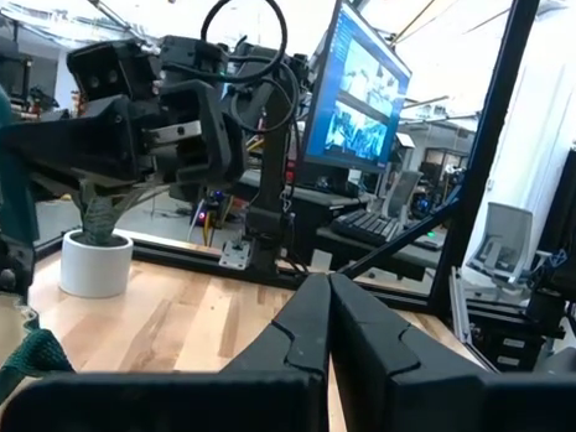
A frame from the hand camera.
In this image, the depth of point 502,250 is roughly 340 centimetres.
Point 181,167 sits 29 centimetres from the camera.
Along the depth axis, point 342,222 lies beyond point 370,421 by 103 centimetres.
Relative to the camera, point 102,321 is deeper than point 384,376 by 45 centimetres.
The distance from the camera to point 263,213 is 74 centimetres.
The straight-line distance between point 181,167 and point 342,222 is 84 centimetres.
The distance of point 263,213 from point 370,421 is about 68 centimetres.
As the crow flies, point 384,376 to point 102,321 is 53 centimetres.
